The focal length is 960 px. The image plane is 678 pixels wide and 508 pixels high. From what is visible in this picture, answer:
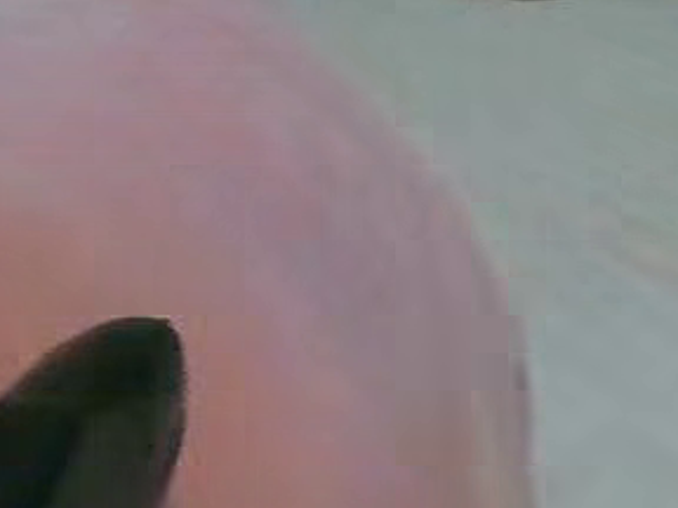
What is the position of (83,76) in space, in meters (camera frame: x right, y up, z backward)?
(-0.048, 0.034, -0.184)

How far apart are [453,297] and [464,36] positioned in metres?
0.656

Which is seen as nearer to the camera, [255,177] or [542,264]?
[255,177]

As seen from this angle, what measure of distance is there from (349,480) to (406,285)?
0.083 metres

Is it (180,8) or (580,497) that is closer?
(180,8)

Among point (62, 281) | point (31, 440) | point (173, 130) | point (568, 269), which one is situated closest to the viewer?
point (31, 440)

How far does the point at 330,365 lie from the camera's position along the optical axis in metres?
0.169

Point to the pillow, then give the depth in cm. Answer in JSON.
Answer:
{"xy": [290, 302], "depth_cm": 17.0}

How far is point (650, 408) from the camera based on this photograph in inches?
16.27

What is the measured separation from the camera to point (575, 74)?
81.1cm

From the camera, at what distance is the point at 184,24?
232 millimetres

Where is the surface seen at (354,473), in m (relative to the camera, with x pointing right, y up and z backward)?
(0.003, -0.036, -0.155)

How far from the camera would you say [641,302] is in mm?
493

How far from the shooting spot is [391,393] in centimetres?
19.0

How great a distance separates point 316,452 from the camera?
14.7cm

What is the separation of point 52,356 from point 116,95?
9.8 centimetres

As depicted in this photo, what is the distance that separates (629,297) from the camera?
0.497m

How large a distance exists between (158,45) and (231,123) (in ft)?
0.096
